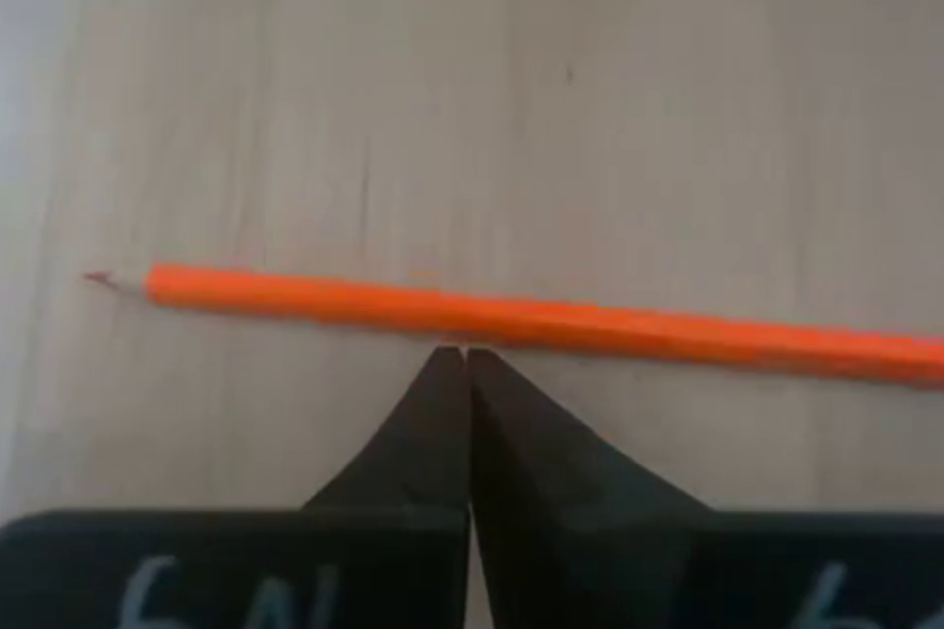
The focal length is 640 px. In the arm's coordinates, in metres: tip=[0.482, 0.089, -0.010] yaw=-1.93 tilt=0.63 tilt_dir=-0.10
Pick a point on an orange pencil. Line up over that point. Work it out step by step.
Orange pencil: pixel (530, 323)
Where the gripper would land: (471, 391)
Error right in the image ≈ 0.010 m
Error up in the image ≈ 0.009 m
Image right, in the arm's axes = (cos(yaw), sin(yaw)) = (cos(-1.93), sin(-1.93)) = (-0.352, -0.936)
Image up, in the arm's axes = (-sin(yaw), cos(yaw)) = (0.936, -0.352)
Move = error right × image right + error up × image up = 0.010 × (-0.352, -0.936) + 0.009 × (0.936, -0.352) = (0.005, -0.013) m
New position = tip + move = (0.482, 0.089) + (0.005, -0.013) = (0.487, 0.076) m
Distance to move = √(0.005² + (-0.013)²) = 0.014 m
Lined up already (within 0.02 m)? 0.014 < 0.02, so yes
